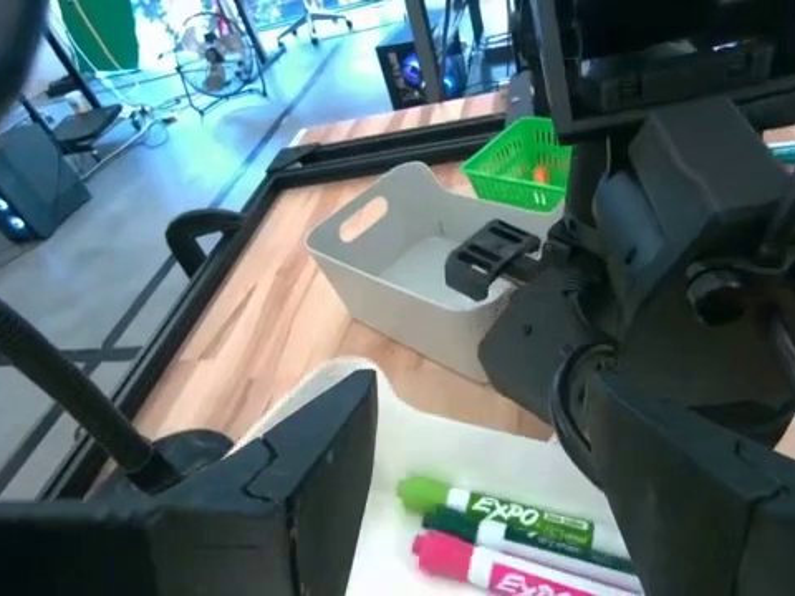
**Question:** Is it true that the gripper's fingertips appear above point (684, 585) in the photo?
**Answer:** yes

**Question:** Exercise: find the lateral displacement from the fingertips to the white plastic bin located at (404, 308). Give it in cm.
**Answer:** left 3.3

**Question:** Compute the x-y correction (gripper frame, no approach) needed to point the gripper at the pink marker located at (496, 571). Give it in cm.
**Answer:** right 2.0 and down 16.5

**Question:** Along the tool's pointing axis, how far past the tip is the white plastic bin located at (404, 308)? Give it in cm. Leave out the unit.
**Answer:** 25.2

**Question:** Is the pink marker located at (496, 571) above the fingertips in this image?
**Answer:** no

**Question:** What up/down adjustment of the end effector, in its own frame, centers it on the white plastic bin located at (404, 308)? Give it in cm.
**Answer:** down 7.5

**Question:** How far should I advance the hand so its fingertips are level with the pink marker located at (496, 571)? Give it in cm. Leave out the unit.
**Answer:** 11.2

